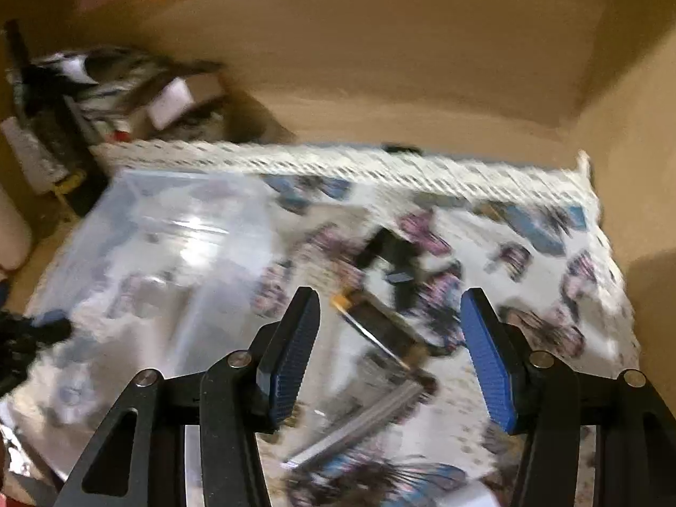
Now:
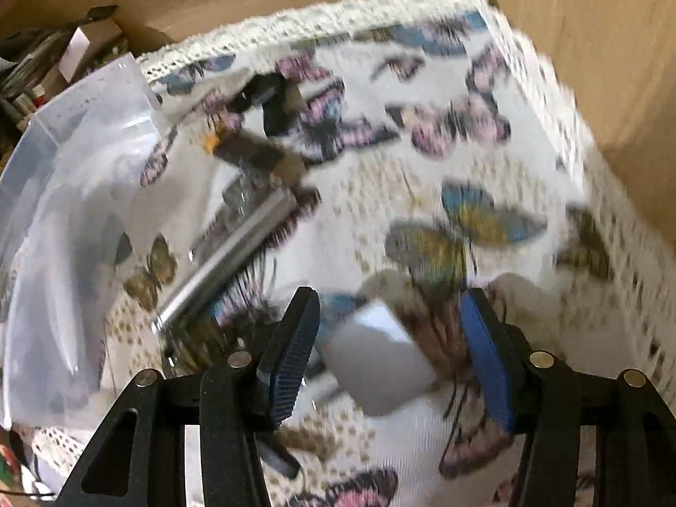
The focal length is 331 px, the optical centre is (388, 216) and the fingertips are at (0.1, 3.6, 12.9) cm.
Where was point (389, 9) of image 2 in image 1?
[506, 183]
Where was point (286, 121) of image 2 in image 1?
[409, 298]
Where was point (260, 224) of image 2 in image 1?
[392, 405]
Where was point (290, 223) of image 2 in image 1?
[415, 406]
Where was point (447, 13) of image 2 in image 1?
[556, 200]
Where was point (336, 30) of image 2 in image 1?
[456, 191]
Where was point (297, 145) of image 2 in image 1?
[420, 329]
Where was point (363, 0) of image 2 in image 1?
[485, 165]
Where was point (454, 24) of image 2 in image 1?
[560, 216]
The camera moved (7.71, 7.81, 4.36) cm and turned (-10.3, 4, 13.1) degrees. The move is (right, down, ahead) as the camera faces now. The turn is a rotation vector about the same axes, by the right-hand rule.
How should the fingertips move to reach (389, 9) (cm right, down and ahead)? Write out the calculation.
Match in image 1: (506, 183)
Lens distortion: too large to triangulate
Estimated depth ~ 25.8 cm
Right of the camera ~ 0.1 cm
Down from the camera ~ -18.8 cm
From the fingertips = (right, down, depth) - fingertips = (0.1, -18.8, 25.8) - (0.1, 3.6, 12.9) = (0.0, -22.4, 12.9) cm
Between the fingers? no
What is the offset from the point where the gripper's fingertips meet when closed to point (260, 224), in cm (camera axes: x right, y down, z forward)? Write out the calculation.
Match in image 1: (392, 405)
Lens distortion: too large to triangulate
Estimated depth ~ 15.9 cm
Right of the camera ~ -6.5 cm
Down from the camera ~ 0.4 cm
From the fingertips = (right, down, depth) - fingertips = (-6.5, 0.4, 15.9) - (0.1, 3.6, 12.9) = (-6.6, -3.2, 3.0) cm
Between the fingers? no
